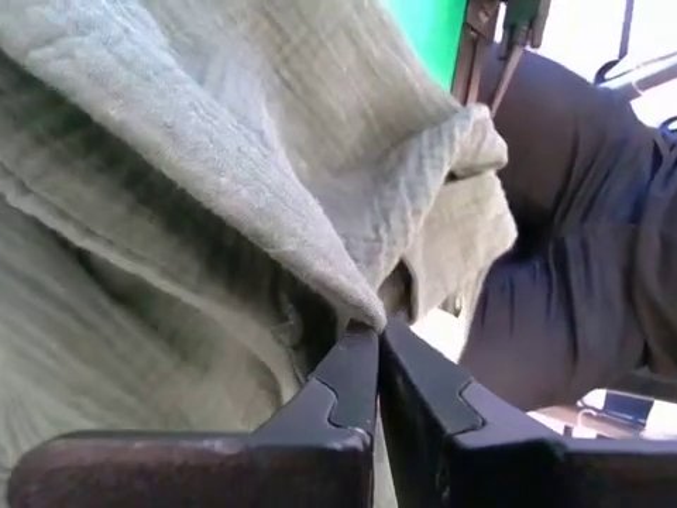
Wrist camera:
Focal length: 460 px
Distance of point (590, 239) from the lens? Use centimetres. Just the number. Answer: 63.3
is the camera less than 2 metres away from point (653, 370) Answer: yes
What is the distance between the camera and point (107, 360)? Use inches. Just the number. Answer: 5.5
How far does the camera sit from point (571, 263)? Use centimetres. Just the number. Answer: 62.4
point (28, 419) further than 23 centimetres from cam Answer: no
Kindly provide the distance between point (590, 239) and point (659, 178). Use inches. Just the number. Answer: 5.1
